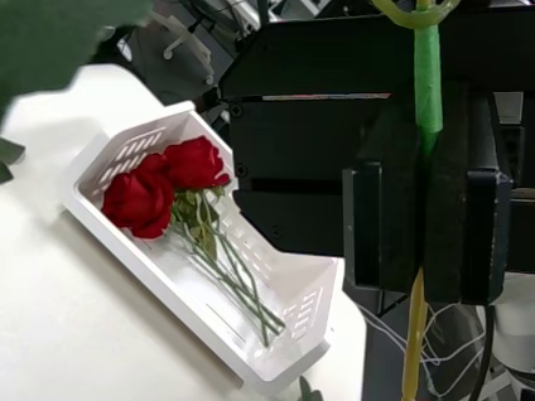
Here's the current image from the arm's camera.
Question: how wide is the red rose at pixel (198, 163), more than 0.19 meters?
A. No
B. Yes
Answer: A

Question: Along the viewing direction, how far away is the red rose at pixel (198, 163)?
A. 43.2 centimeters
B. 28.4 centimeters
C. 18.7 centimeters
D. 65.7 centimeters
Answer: D

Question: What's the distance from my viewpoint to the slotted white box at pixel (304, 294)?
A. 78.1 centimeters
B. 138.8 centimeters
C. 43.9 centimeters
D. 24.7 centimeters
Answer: A

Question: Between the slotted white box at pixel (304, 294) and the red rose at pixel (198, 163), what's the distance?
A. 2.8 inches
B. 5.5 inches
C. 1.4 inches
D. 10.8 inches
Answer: D

